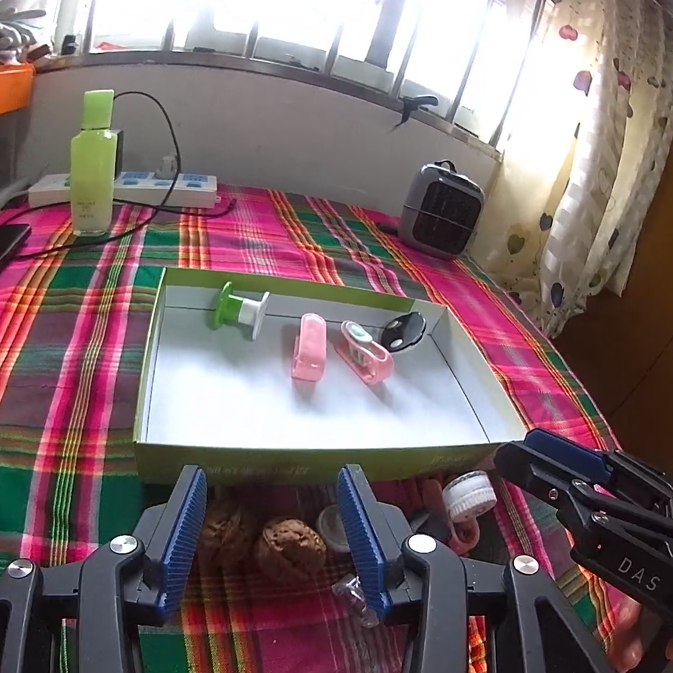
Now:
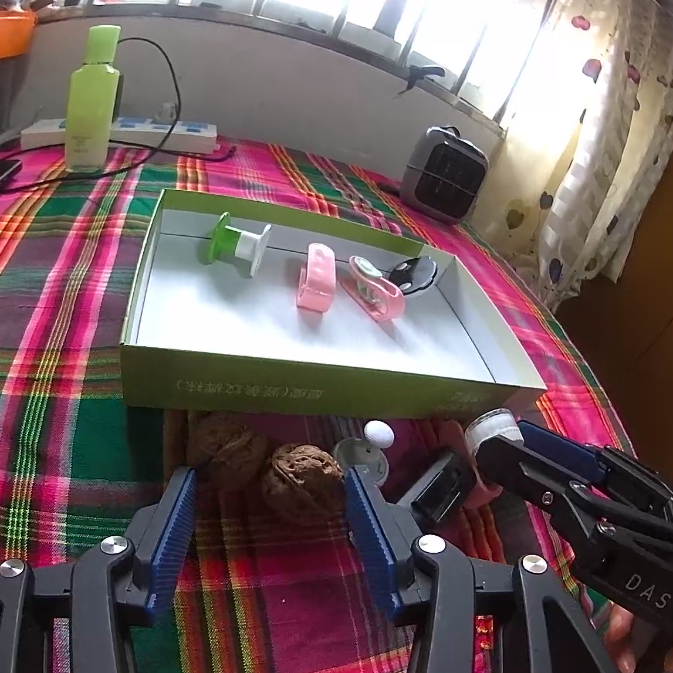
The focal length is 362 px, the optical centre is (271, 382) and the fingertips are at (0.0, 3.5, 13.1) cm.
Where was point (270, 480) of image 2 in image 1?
[260, 547]
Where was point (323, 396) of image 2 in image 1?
[309, 471]
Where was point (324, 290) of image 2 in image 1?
[316, 362]
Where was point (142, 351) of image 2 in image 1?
[152, 448]
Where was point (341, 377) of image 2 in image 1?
[325, 456]
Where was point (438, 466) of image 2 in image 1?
[418, 521]
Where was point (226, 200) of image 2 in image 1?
[225, 272]
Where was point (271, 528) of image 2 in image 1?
[265, 583]
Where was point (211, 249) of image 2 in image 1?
[216, 316]
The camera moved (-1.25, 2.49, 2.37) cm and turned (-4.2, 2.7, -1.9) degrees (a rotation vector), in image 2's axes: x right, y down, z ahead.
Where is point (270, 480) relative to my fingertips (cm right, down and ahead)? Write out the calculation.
In image 1: (260, 547)
Lens distortion: too large to triangulate
Depth by eye ≈ 12.0 cm
Right of the camera = (x - centre x) × depth / focal length = (270 - 271) × 12.0 / 362 = 0.0 cm
Down from the camera = (y - centre y) × depth / focal length = (480 - 382) × 12.0 / 362 = 3.2 cm
Offset = (right, down, depth) - fingertips = (0.0, 3.2, 12.0) - (0.0, 3.5, 13.1) = (0.0, -0.3, -1.1) cm
Between the fingers? yes
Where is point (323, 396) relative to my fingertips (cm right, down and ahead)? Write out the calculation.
In image 1: (309, 471)
Lens distortion: small
With the camera's turn undone = (309, 471) rotated by (4.2, -2.7, 1.9) degrees = (289, 444)
Disparity in y = 444 - 396 = 48 px
Pixels from centre = 444 - 382 = 62 px
Depth = (focal length × move down - pixels from centre × move ahead) / disparity = (362 × 2.49 - 62 × 2.37) / 48 = (901.38 - 146.94) / 48 = 754.44 / 48 = 15.7 cm
Right of the camera = (x - centre x) × depth / focal length = (323 - 271) × 15.7 / 362 = 2.3 cm
Down from the camera = (y - centre y) × depth / focal length = (396 - 382) × 15.7 / 362 = 0.6 cm
Offset = (right, down, depth) - fingertips = (2.3, 0.6, 15.7) - (0.0, 3.5, 13.1) = (2.3, -2.9, 2.6) cm
Between the fingers? no
